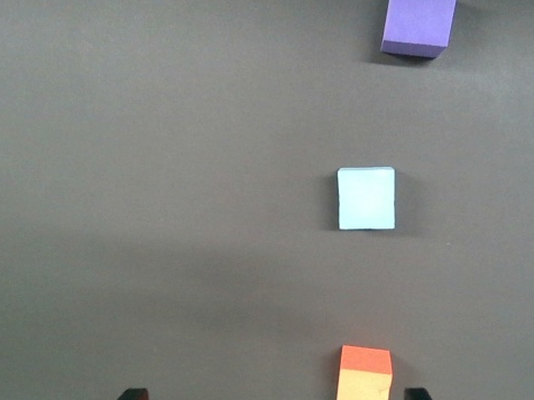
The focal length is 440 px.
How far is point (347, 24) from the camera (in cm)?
47.2
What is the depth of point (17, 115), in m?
0.550
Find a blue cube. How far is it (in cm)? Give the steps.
Pixel: (367, 192)
Endpoints: (366, 167), (366, 229)
Size in the image = 229 - 167 = 62 px
Real size: about 6.5 cm
Distance = focal length * real size / size in the image = 440 * 6.5 / 62 = 46.1 cm
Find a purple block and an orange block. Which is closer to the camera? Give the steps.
Purple block: pixel (420, 16), depth: about 41.2 cm
Orange block: pixel (365, 371), depth: about 51.0 cm
Comparison: 41.2 < 51.0
Closer: purple block
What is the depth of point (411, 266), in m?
0.528
